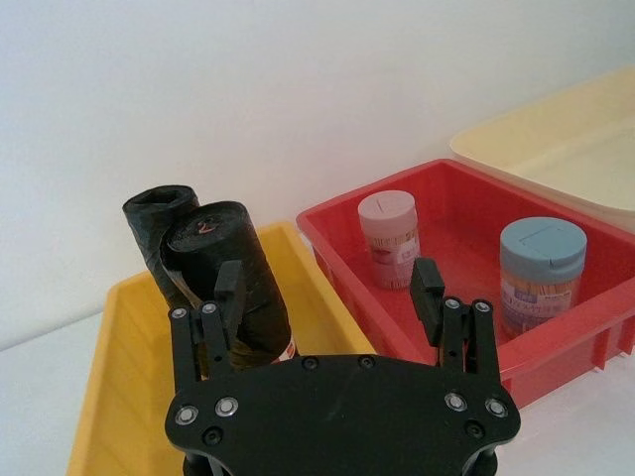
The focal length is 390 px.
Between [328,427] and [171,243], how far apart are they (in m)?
0.126

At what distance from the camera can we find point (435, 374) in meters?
0.111

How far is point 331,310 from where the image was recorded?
10.17 inches

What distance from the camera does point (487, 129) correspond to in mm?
457

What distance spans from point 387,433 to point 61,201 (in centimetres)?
40.9

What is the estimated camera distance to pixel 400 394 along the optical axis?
10.6 centimetres

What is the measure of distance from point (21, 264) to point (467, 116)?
54.2 cm

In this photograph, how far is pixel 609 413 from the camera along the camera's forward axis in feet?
0.760

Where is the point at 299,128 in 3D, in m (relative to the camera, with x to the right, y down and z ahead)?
(-0.022, -0.118, 0.444)

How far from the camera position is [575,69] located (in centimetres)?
53.2

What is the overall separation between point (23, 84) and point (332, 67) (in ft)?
0.954

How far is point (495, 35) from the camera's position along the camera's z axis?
18.30 inches

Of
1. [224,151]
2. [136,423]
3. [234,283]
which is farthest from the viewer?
[224,151]

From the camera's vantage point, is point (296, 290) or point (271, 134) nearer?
point (296, 290)

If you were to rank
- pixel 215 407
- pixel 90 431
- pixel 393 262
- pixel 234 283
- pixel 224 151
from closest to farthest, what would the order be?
pixel 215 407 → pixel 234 283 → pixel 90 431 → pixel 393 262 → pixel 224 151

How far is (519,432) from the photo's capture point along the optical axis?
0.238m

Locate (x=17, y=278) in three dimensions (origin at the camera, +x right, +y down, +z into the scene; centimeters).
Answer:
(-31.4, 4.8, 40.3)

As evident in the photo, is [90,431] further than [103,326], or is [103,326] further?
[103,326]

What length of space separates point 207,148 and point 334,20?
0.186 m

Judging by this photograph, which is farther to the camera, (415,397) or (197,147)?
(197,147)

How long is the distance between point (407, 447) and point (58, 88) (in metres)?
0.406

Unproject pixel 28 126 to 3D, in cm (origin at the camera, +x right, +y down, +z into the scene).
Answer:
(-26.6, -9.7, 35.5)

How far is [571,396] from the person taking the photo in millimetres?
247
